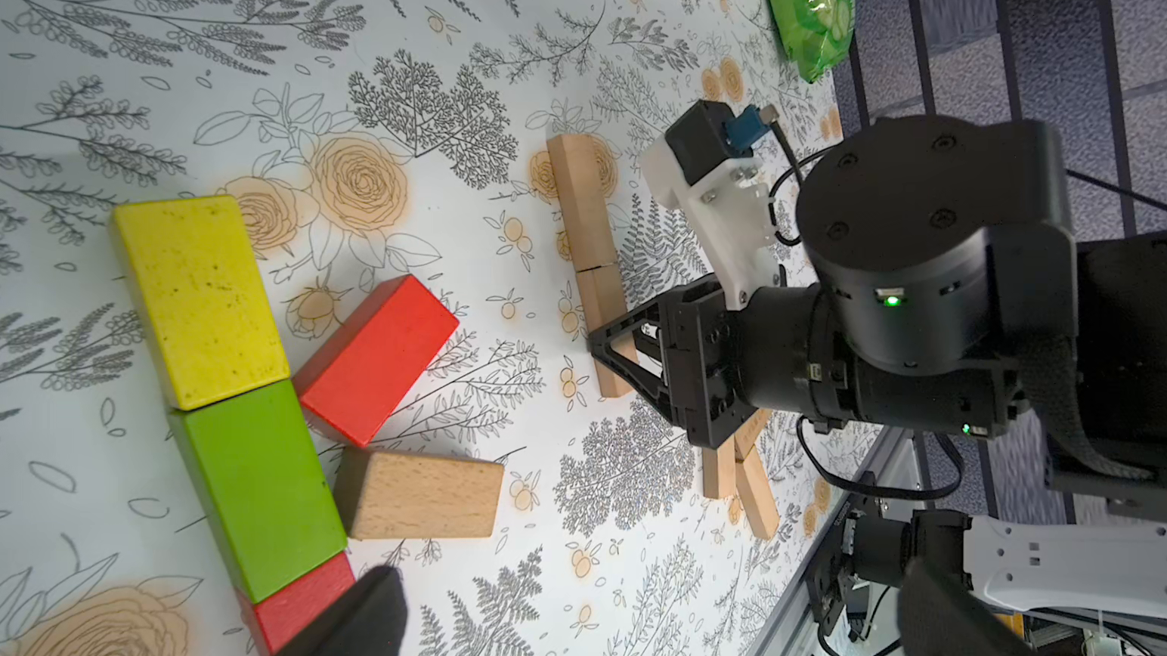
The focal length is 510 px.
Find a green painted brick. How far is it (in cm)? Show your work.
Location: (246, 444)
Opposite edges: (229, 399), (293, 579)
Apparent size = √((293 - 229)² + (579 - 399)²) = 191 px
True size ≈ 5.9 cm
Distance = focal length × true size / apparent size = 510 × 5.9 / 191 = 15.8 cm
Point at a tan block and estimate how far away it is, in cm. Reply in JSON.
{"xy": [402, 495], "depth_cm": 19.6}
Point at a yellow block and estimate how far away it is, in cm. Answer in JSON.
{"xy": [180, 242], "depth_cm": 15.4}
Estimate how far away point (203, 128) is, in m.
0.18
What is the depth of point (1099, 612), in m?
0.41
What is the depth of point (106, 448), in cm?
15.9
